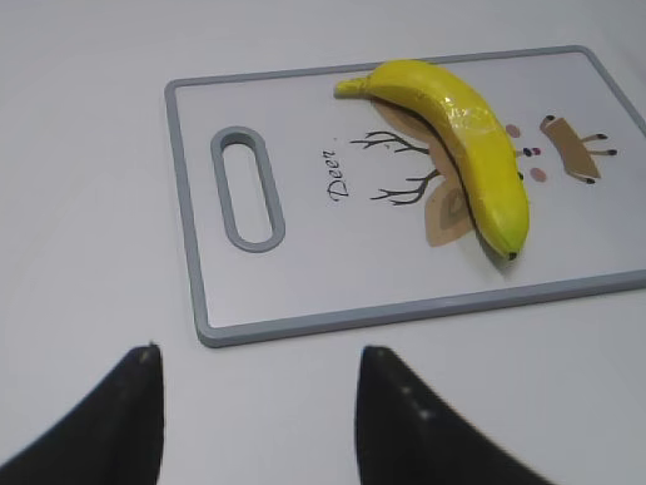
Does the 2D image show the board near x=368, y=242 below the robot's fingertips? Nope
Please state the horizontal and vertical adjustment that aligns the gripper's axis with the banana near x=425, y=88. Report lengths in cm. 12.5 right / 1.2 up
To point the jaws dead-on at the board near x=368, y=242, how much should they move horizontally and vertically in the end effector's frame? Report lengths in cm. 7.6 right / 7.8 down
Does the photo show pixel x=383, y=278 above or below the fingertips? Above
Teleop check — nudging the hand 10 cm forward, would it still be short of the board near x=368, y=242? Yep
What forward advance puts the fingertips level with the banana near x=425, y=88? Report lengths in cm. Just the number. 35.6
